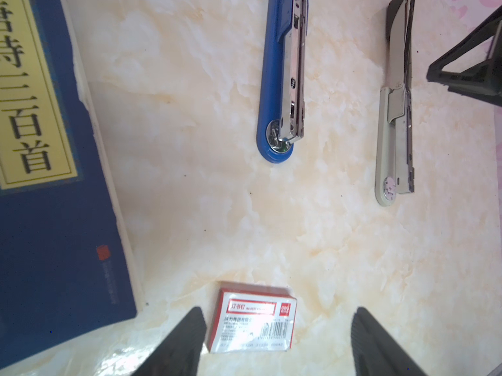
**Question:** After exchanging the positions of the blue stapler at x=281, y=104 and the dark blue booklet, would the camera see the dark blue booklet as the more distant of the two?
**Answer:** Yes

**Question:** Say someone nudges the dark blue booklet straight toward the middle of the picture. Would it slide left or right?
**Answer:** Right

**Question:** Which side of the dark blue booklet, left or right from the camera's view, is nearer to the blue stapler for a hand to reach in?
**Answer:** Right

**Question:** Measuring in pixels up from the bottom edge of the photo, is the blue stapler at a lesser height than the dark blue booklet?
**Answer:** No

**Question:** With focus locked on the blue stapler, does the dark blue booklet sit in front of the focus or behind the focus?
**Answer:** In front of the focus

